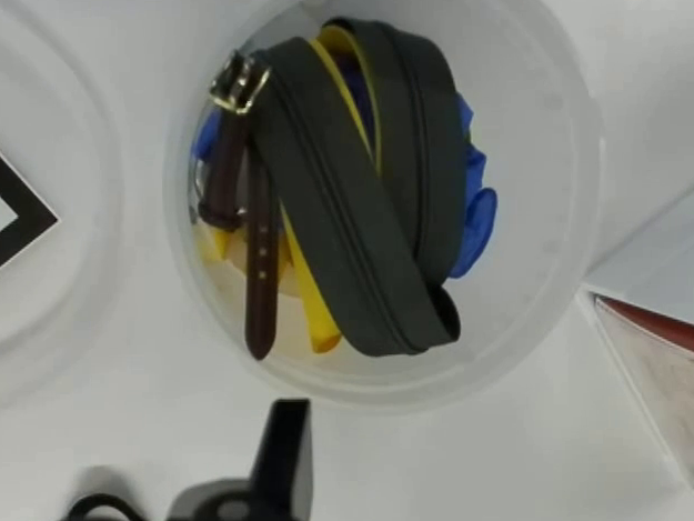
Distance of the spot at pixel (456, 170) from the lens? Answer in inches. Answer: 9.0 inches
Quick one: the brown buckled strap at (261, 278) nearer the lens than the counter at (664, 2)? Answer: yes
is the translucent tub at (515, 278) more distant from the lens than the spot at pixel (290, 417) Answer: yes
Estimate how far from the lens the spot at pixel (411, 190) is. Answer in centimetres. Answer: 22.1 centimetres
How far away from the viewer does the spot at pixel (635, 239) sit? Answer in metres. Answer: 0.313 metres
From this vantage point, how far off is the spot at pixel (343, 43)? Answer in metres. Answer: 0.226 metres
